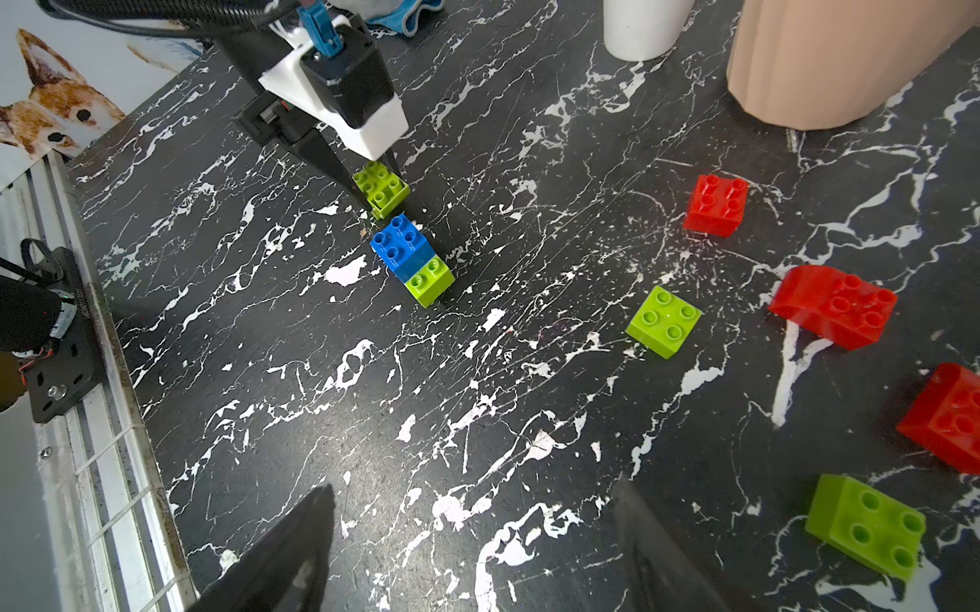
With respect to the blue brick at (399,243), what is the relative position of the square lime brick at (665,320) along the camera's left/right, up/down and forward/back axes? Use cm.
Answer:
17.4 to the right, 4.9 down and 1.8 back
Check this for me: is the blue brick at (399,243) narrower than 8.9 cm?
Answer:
yes
